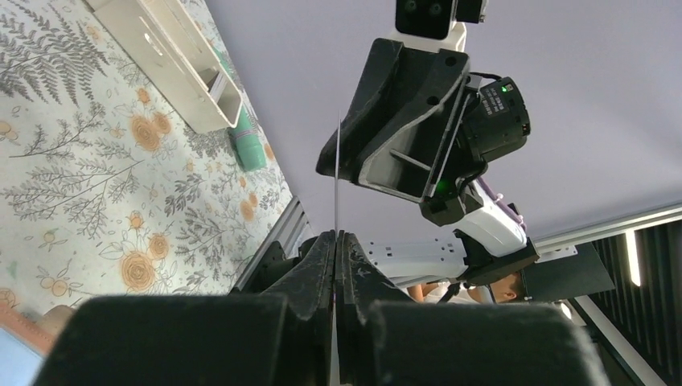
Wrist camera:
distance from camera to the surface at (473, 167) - 33.5 cm
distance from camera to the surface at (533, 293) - 92.2 cm
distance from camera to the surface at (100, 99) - 37.0 cm
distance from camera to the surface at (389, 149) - 20.4 cm
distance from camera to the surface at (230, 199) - 56.3 cm
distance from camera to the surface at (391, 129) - 19.6 cm
